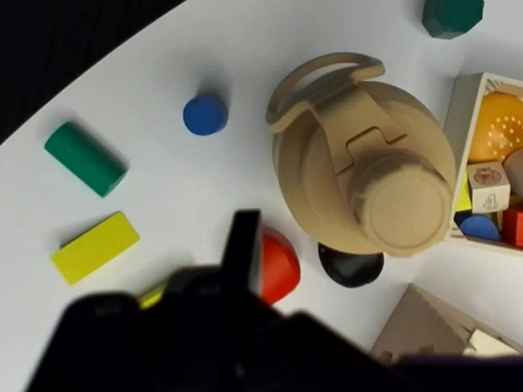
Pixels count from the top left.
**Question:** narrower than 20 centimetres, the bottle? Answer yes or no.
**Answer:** Yes

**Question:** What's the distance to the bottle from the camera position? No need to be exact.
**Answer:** The camera sees the bottle at a depth of 27 centimetres.

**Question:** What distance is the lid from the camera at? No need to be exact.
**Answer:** Measured from the camera, the lid is 23 centimetres away.

